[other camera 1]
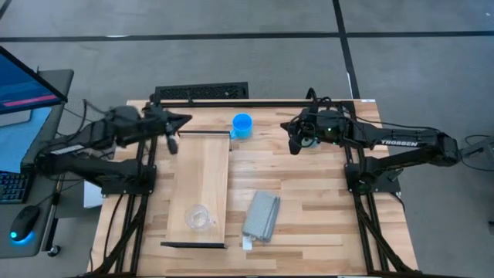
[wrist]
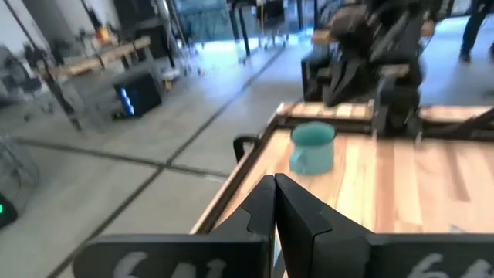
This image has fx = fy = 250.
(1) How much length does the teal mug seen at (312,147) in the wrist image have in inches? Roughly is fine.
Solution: 5 in
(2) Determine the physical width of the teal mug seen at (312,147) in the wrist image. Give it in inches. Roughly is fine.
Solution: 4 in
